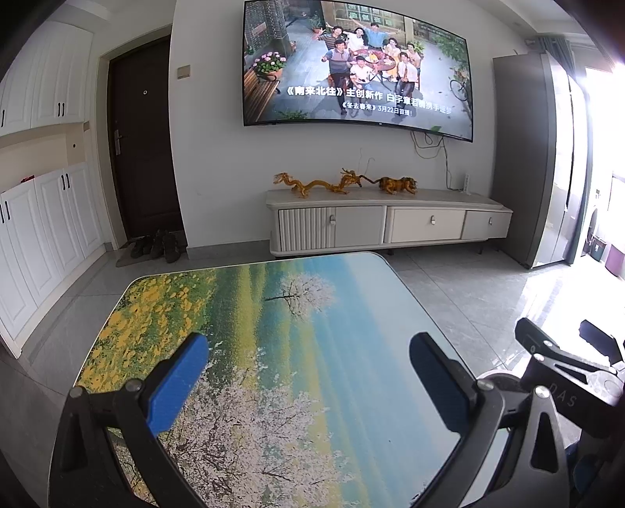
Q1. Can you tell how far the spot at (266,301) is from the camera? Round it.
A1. About 40 centimeters.

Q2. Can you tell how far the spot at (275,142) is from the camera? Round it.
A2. About 125 centimeters.

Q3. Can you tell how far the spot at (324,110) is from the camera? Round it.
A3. About 113 centimeters.

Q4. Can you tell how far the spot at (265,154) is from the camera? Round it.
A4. About 128 centimeters.

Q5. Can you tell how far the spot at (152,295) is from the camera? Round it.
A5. About 41 centimeters.

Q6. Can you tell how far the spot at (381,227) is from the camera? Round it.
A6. About 130 centimeters.

